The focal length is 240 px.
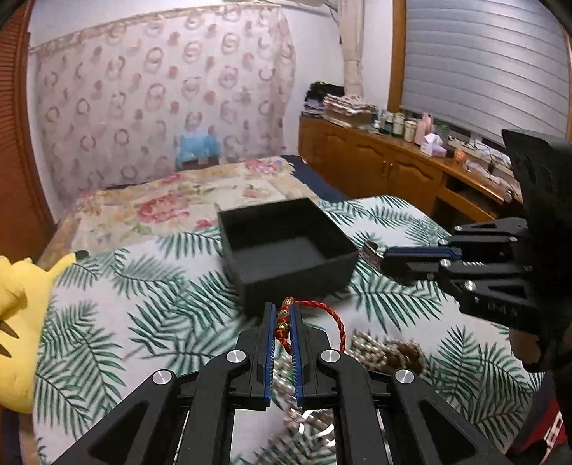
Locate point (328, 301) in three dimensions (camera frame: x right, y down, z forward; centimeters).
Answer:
(4.8, 7.7, 25.7)

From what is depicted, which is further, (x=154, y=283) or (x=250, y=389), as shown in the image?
(x=154, y=283)

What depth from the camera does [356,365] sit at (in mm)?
70

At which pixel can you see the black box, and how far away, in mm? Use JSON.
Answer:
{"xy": [283, 250], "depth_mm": 323}

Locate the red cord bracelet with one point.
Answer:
(314,316)

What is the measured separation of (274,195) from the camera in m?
1.12

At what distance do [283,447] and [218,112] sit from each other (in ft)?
7.04

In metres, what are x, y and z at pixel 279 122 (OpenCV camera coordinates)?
(-0.056, -1.020, 2.057)

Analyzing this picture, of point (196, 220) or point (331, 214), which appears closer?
point (331, 214)

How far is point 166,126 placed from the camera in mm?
1659

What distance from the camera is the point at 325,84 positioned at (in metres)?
1.84

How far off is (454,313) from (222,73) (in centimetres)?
213.3

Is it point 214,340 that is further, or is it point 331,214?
point 331,214

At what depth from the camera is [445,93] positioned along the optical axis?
1.23 m

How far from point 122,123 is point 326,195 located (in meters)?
1.68

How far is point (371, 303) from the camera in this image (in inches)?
10.10

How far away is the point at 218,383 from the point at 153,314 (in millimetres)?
208

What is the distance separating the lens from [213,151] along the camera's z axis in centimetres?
188.8

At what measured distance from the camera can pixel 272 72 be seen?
5.818ft
